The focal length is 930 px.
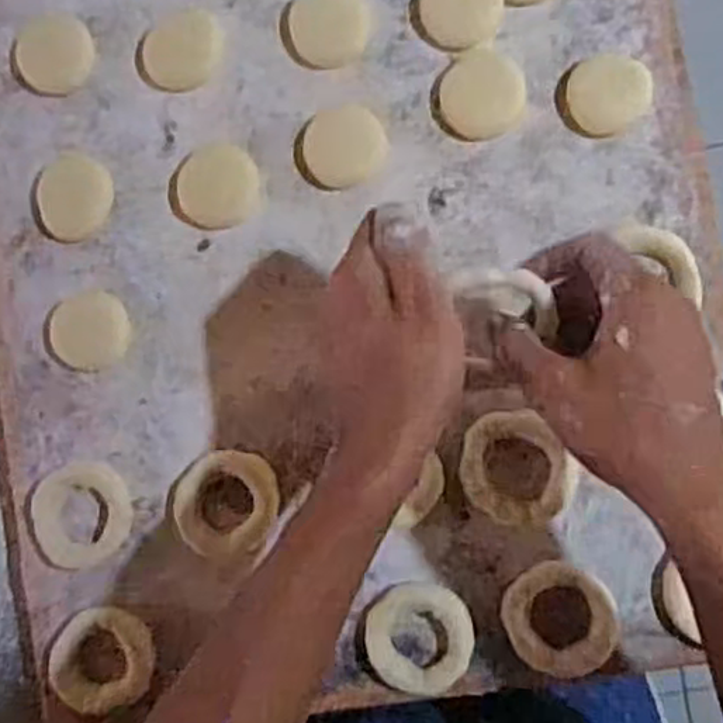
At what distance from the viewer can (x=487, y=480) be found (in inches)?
19.90

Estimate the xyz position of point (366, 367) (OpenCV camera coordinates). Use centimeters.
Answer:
(0.2, 0.3, 40.9)

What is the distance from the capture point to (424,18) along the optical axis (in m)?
0.530

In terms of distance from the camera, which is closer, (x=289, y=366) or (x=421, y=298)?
(x=421, y=298)

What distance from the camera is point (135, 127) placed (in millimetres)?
546

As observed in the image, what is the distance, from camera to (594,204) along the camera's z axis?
52.5cm

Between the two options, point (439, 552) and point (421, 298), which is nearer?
point (421, 298)

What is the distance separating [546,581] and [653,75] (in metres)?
0.280

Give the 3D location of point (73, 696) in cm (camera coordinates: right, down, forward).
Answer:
(-16.4, 19.1, 51.6)

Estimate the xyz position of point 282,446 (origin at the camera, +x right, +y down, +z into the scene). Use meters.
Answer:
(-0.046, 0.048, 0.520)

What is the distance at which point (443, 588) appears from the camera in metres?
0.503

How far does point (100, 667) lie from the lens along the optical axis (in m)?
0.516

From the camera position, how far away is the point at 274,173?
533 mm

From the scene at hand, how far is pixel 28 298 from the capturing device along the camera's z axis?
543mm

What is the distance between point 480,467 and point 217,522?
15.0 centimetres

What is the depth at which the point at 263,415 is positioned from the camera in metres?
0.529

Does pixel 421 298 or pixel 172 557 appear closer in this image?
pixel 421 298

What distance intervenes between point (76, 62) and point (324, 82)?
0.149m

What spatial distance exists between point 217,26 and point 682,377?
337mm

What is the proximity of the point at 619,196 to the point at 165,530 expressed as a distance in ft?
1.037

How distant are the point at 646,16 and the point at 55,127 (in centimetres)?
34.2
